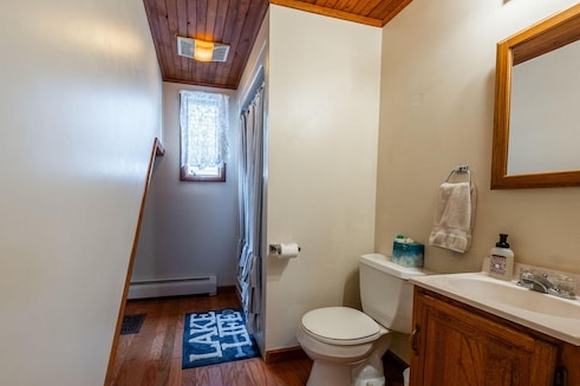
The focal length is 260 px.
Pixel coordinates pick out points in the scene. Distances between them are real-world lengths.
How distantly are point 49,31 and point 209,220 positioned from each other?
245cm

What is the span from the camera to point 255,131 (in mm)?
2055

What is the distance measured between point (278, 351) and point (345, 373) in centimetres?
48

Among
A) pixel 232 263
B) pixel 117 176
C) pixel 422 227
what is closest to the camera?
pixel 117 176

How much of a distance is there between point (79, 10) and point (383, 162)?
1774 mm

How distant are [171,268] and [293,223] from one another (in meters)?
1.75

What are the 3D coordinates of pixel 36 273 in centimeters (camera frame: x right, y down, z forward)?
(-55, 17, 49)

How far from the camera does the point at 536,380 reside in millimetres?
770

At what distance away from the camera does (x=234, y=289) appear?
2.92 metres

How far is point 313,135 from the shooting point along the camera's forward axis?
6.05ft

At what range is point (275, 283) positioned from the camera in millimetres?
1729

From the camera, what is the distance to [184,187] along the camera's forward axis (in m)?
2.79

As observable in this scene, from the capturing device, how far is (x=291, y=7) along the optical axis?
1.79 meters

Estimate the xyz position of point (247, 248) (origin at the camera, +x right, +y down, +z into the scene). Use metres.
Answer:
(-0.39, 0.50, 2.22)

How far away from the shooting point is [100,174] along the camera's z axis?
86 cm

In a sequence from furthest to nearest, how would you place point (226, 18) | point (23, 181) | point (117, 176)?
point (226, 18) → point (117, 176) → point (23, 181)

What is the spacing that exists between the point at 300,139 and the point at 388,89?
708 millimetres

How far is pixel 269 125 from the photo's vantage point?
173cm

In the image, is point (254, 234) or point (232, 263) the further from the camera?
point (232, 263)

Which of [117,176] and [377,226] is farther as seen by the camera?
[377,226]

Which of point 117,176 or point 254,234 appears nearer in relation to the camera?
point 117,176

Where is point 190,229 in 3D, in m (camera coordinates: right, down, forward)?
(-1.14, 0.42, 2.80)

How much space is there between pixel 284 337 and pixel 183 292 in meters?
1.49
